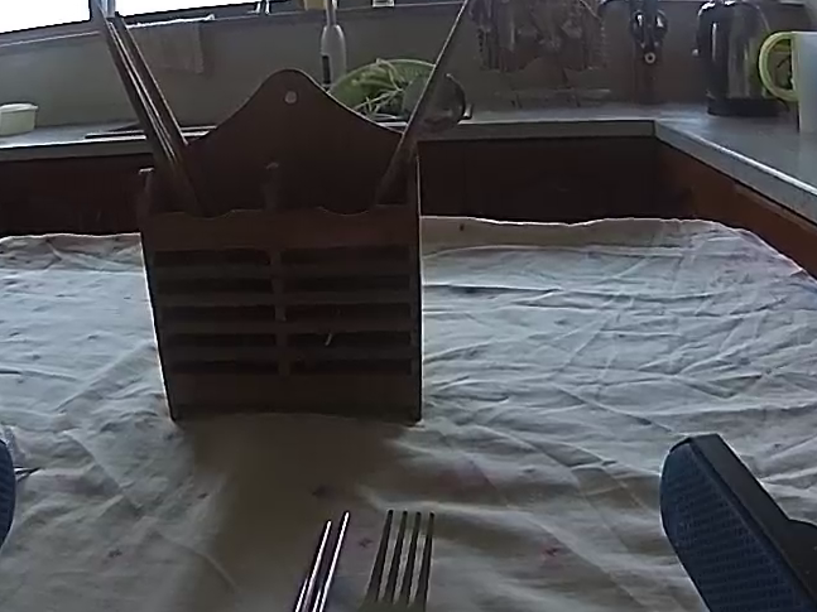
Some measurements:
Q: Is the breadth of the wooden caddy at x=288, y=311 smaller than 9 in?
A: yes
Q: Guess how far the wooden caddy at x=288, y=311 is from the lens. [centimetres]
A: 40.3 cm
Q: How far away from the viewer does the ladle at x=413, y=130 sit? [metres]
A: 0.419 m
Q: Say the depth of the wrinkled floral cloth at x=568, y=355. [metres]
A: 0.463 m
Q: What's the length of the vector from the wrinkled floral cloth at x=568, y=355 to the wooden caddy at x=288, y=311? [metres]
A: 0.184 m
